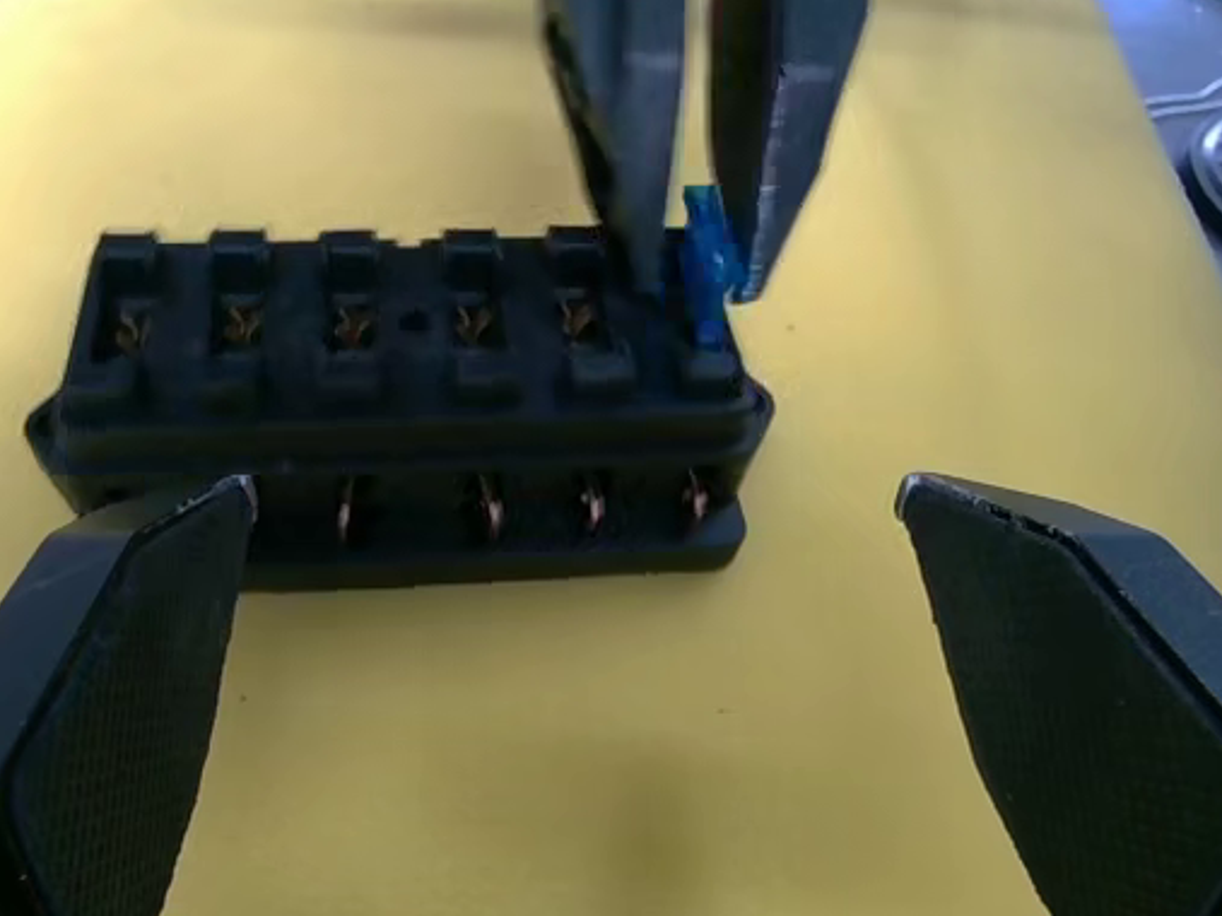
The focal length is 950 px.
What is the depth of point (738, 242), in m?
0.133
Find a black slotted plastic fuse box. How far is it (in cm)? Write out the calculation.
Location: (468, 406)
Endpoints: (32, 412), (769, 407)
Apparent size = sqrt((769 - 32)^2 + (412 - 407)^2) = 737 px
True size: about 10.4 cm
Depth = focal length * true size / apparent size = 950 * 10.4 / 737 = 13.4 cm
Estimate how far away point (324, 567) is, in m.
0.131
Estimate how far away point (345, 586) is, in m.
0.135
